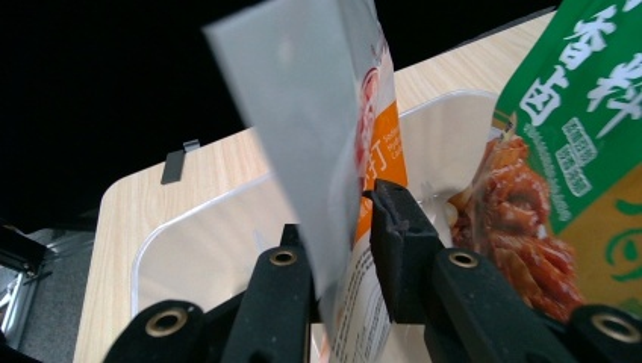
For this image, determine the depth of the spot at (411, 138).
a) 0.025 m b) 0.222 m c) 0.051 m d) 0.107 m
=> b)
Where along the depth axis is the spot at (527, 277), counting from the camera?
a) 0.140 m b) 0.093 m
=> a)
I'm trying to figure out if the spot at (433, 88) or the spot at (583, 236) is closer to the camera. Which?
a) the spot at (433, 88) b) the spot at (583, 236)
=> b)
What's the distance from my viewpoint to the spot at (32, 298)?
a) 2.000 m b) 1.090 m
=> b)
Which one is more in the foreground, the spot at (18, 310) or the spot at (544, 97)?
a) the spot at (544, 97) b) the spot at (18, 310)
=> a)
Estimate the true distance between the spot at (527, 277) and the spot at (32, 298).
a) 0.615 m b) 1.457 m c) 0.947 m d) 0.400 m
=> b)
